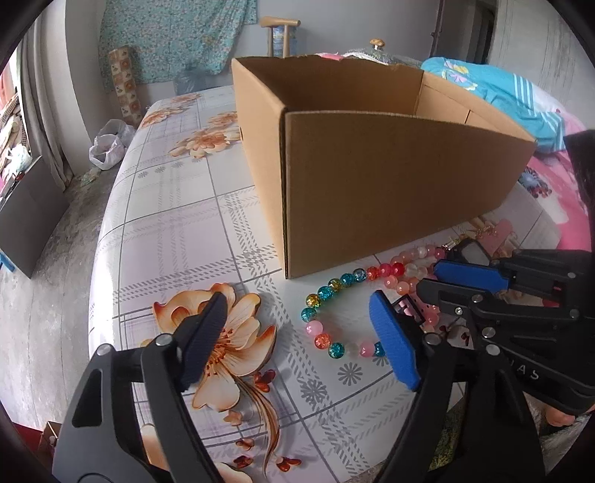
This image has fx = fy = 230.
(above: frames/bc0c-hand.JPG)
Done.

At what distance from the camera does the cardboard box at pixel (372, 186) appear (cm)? From the lens, the cardboard box at pixel (372, 186) is about 11.9 cm away.
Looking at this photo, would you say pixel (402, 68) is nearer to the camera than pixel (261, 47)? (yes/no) yes
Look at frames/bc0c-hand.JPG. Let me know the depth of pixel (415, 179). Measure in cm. By my estimate, pixel (415, 179) is 12.6 cm from the camera.
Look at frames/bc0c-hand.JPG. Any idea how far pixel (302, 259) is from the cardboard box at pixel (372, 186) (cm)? The cardboard box at pixel (372, 186) lies at a distance from pixel (302, 259) of about 7.0 cm.
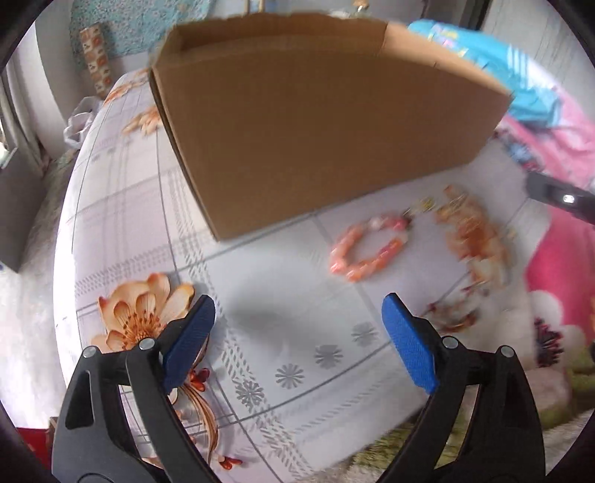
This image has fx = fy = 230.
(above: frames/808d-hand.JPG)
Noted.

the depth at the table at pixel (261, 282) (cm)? The table at pixel (261, 282) appears at a camera distance of 13.0 cm.
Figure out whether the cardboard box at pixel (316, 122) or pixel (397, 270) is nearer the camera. For pixel (397, 270) versus the cardboard box at pixel (316, 122), closer to the camera is the cardboard box at pixel (316, 122).
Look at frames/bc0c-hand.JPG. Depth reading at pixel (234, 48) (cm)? Pixel (234, 48) is at a depth of 132.9 cm.
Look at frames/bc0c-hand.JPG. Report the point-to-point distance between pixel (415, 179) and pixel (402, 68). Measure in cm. The estimated distance from pixel (402, 68) to pixel (415, 179) is 25.4 cm.
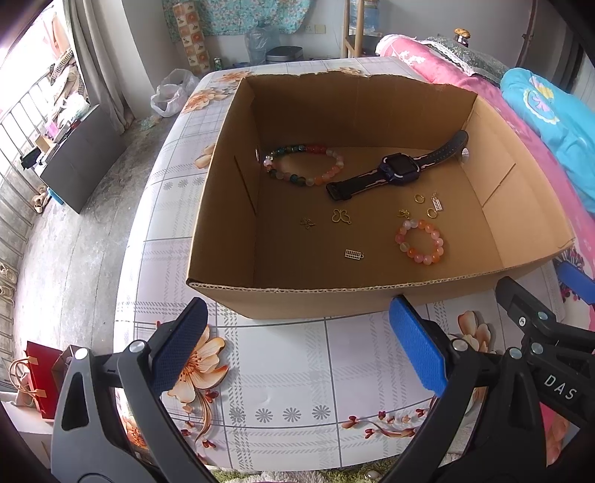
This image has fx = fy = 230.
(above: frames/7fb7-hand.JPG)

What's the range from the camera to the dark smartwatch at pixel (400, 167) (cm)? The estimated depth of the dark smartwatch at pixel (400, 167) from the camera is 24.1 cm.
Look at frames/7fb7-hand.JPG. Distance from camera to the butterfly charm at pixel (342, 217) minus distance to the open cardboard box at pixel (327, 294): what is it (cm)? How much farther the butterfly charm at pixel (342, 217) is than the open cardboard box at pixel (327, 294) from the camera: 13.9 cm.
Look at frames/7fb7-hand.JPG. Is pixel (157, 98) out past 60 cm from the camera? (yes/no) yes
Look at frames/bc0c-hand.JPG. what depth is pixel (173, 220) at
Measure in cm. By my estimate, pixel (173, 220) is 21.0 cm from the camera.
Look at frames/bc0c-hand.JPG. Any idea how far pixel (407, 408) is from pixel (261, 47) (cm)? The direct distance between pixel (407, 408) and pixel (261, 47) works out to 216.4 cm.
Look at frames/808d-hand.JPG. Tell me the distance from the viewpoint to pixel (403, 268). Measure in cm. The range from the camera to pixel (403, 268) is 14.1 cm.
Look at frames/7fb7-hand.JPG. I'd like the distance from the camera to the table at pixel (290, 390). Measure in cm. The estimated depth of the table at pixel (290, 390) from the camera is 15.9 cm.
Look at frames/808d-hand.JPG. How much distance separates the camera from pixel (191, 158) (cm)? The range from the camera to pixel (191, 158) is 7.8 cm.
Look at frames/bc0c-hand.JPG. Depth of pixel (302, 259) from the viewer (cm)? By my estimate, pixel (302, 259) is 15.8 cm from the camera.
